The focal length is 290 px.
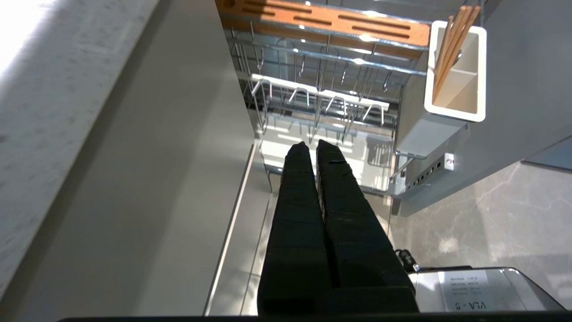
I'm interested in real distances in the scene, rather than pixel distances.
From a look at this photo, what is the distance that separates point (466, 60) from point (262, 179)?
429 millimetres

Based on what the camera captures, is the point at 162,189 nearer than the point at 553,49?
Yes

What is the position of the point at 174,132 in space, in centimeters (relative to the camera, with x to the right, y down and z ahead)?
(-8.9, -2.6, 23.5)

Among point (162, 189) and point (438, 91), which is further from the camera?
point (438, 91)

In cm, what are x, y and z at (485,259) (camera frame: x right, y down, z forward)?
(57.8, 27.2, 83.1)

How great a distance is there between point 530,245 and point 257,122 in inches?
34.51

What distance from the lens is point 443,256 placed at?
824mm

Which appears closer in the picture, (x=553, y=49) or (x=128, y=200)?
(x=128, y=200)

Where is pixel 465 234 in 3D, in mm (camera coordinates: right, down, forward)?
(529, 203, 845)

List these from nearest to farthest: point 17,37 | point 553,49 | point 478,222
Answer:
point 17,37 < point 553,49 < point 478,222

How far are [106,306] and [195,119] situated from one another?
0.159 meters

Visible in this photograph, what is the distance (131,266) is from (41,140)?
13.3cm

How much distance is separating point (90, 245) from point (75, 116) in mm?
83

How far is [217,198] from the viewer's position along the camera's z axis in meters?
0.375

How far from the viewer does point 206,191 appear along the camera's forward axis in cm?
33.0

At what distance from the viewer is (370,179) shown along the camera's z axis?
78.4 centimetres

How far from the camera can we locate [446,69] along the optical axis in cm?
39.6

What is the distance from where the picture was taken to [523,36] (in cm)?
41.5

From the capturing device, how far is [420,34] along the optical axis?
427 mm

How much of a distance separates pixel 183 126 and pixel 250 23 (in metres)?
0.286

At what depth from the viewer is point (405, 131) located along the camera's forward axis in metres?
0.481

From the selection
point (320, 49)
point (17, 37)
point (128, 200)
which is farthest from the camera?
point (320, 49)

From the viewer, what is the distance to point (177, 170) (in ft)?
0.822
